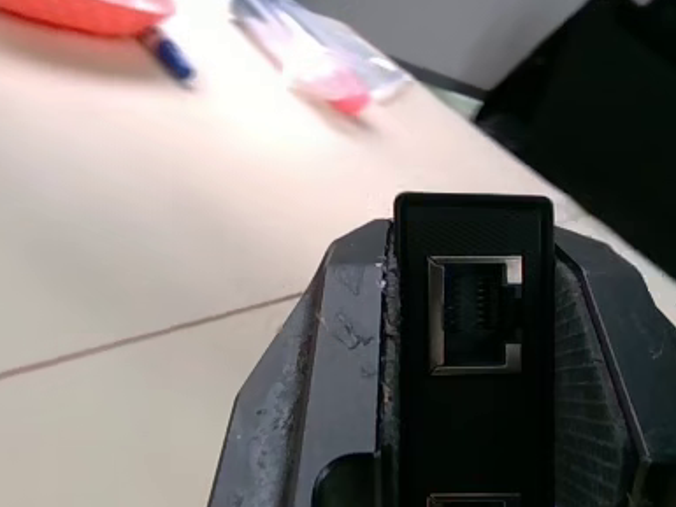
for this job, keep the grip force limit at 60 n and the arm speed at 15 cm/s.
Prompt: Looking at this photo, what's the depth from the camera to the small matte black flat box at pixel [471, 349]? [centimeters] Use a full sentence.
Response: The camera is 8.1 centimeters from the small matte black flat box at pixel [471, 349].

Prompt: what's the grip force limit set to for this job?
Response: 60 n

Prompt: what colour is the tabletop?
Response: it's a pale cream or off-white colour.

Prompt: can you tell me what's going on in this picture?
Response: a dark gripper is holding a black device with a metal-framed network-style port facing up, above a pale tabletop. in the blurry background there's something reddish-orange, a small blue item and a clear plastic bag with something pinkish-red in it.

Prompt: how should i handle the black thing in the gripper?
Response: hold it by its sides and keep anything from poking into the open ports.

